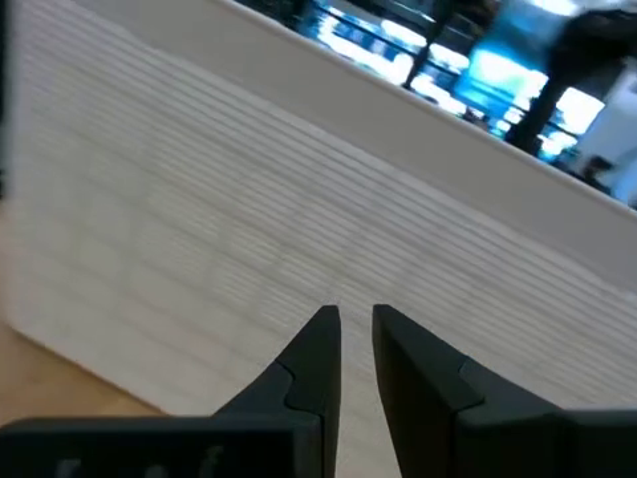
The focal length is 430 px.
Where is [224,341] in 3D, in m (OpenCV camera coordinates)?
(-0.051, 0.056, 0.234)

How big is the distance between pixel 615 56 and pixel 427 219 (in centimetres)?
60.0

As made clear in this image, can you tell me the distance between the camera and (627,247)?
0.157 m

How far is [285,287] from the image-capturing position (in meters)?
0.209

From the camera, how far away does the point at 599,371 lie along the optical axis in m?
0.176

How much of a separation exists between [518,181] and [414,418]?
4.50 inches

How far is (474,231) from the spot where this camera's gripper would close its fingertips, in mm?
85

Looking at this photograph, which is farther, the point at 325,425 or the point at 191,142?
the point at 191,142

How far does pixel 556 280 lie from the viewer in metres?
0.168

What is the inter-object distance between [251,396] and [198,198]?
157 mm

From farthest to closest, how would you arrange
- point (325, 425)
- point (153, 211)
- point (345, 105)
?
point (153, 211)
point (345, 105)
point (325, 425)

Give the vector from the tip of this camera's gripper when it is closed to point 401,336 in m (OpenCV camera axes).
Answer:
(0.008, -0.001, -0.025)

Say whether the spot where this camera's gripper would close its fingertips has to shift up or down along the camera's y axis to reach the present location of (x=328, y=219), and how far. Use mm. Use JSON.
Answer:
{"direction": "up", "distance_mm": 29}

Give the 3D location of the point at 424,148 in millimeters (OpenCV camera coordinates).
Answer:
(40, -35, 165)

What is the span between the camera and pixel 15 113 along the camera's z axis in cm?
20.7

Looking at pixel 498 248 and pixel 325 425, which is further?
pixel 498 248

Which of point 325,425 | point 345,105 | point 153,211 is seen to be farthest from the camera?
point 153,211

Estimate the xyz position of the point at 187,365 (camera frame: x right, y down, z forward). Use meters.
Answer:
(-0.076, 0.074, 0.248)

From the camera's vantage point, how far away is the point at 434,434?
6.6 cm

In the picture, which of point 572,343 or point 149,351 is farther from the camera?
point 149,351

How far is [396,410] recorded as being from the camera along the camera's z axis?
0.281 feet

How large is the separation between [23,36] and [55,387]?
18.2 cm

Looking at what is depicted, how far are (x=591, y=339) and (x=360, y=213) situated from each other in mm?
106

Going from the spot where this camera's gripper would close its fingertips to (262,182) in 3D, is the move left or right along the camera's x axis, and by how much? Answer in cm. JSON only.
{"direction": "left", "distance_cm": 3.4}

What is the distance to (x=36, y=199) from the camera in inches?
8.76

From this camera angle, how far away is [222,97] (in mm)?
184

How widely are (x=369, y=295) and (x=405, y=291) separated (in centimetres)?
1.6
